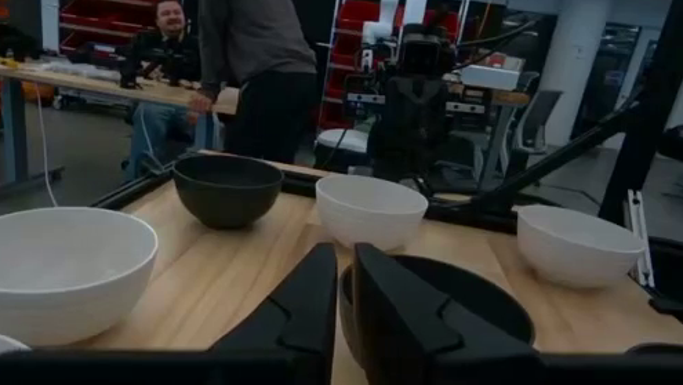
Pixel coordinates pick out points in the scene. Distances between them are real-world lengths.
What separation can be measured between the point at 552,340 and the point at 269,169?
16.82 inches

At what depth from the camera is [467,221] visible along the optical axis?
2.574ft

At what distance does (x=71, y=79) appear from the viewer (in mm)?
2345

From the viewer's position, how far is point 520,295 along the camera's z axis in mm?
569

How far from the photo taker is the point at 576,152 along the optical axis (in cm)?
73.1

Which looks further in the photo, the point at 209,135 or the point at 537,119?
the point at 537,119

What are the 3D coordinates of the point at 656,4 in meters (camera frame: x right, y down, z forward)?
(3.437, -2.058, 5.092)

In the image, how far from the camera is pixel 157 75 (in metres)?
2.625

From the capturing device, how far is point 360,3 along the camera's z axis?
192.39 inches

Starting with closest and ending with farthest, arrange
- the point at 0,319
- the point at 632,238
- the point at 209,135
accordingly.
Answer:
the point at 0,319
the point at 632,238
the point at 209,135

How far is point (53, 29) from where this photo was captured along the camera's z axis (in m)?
5.086

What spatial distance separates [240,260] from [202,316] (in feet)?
0.412

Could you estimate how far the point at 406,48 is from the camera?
0.593m

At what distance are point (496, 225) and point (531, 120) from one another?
11.165 ft

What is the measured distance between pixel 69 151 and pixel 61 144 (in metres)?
0.233

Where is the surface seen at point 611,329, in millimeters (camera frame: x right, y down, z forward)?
(308, 156, 530)

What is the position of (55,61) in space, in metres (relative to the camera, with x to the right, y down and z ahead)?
(-1.846, -0.848, 2.744)

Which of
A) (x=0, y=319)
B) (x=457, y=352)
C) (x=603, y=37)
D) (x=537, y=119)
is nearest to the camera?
(x=457, y=352)

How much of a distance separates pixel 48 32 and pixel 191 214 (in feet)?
19.263

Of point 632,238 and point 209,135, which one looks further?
point 209,135

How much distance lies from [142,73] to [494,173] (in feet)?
6.922

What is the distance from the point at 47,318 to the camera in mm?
297

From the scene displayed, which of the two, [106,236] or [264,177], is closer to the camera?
[106,236]
